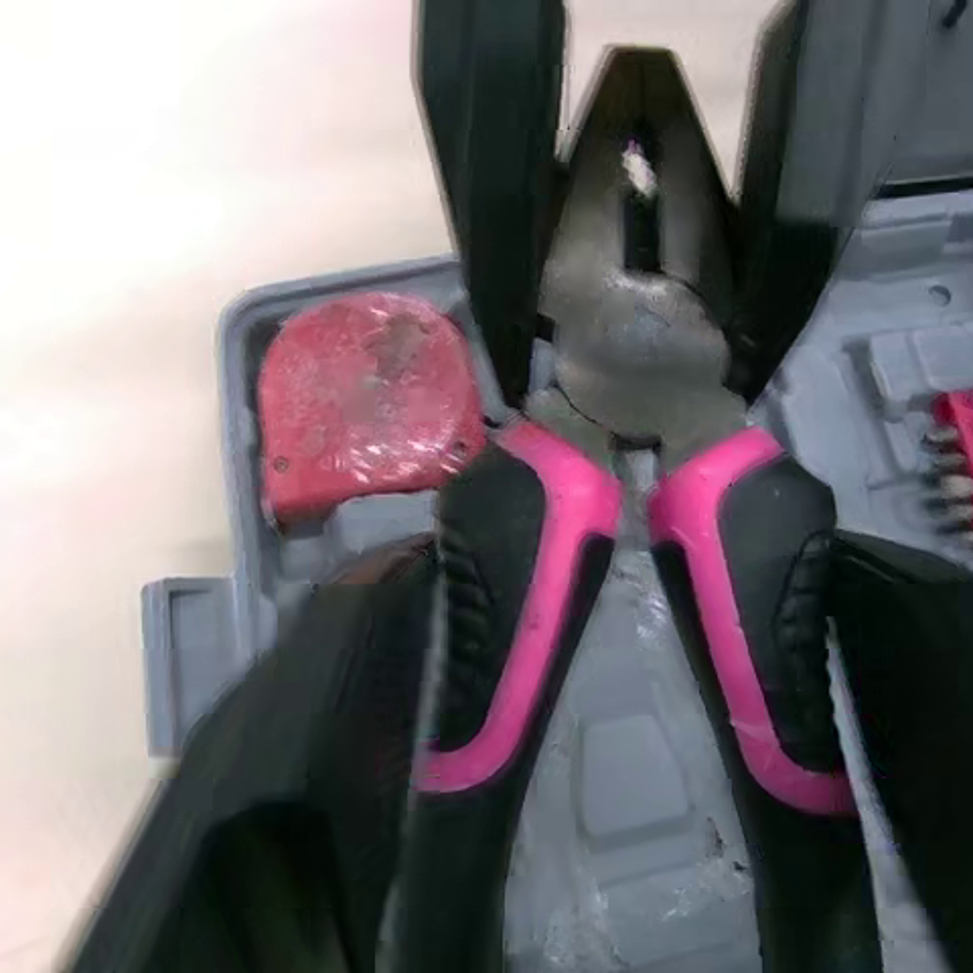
Is the tape measure or the pliers the nearer one?
=> pliers
How wide does the hand have to open to take the tape measure (m)?
=> 0.060
